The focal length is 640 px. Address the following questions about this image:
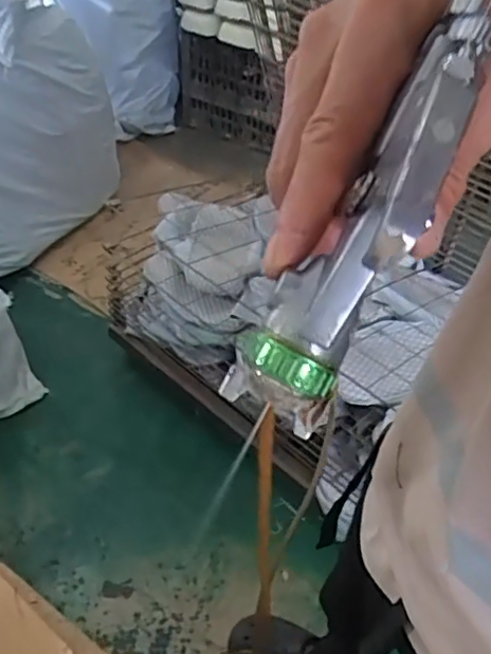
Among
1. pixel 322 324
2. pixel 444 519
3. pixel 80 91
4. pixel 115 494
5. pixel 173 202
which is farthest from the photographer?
pixel 80 91

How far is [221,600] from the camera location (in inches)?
53.92

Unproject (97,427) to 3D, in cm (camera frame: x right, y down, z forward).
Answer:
(-39.7, 27.1, 168.3)

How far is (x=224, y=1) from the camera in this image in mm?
2215

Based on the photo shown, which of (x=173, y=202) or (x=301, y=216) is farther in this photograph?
(x=173, y=202)

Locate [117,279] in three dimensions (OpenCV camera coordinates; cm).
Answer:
(-34.1, -12.4, 170.0)

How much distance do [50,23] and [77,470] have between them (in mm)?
1359

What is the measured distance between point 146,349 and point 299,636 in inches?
31.99

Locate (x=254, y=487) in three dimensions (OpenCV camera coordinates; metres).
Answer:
(0.021, 0.391, 1.525)

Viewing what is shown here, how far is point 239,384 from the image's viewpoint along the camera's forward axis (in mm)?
1493

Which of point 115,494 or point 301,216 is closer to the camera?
point 301,216

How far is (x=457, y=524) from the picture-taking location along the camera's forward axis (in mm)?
394

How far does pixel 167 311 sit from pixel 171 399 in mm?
324

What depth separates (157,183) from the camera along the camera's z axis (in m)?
2.560

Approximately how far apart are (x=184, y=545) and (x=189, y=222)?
2.625 ft

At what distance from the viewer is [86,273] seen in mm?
2092

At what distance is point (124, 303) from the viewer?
1732 mm

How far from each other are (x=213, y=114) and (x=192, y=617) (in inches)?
78.79

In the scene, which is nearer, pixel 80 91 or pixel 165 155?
pixel 80 91

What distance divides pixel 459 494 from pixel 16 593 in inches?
18.24

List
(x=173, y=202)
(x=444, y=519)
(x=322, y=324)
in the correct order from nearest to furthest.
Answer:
(x=322, y=324)
(x=444, y=519)
(x=173, y=202)

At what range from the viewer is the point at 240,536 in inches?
58.39

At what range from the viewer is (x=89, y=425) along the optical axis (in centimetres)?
168.3
